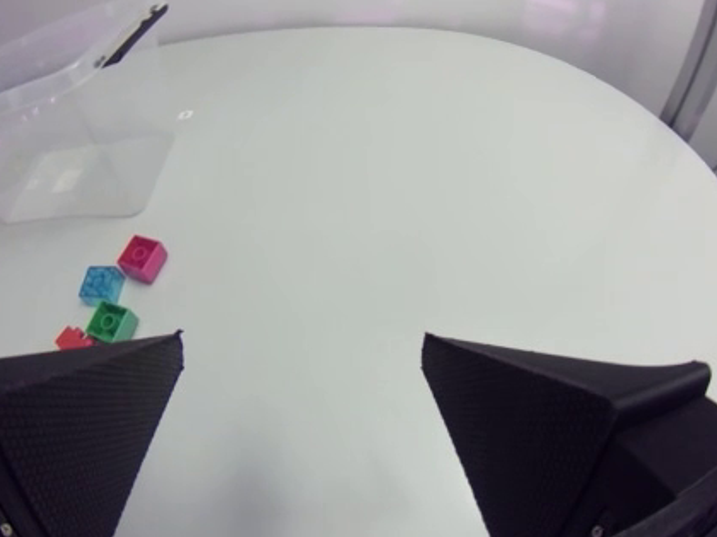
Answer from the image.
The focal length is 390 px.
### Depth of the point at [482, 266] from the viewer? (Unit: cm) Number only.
31.3

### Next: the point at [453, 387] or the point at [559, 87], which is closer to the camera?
point at [453, 387]

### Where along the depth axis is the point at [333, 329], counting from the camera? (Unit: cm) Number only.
28.1

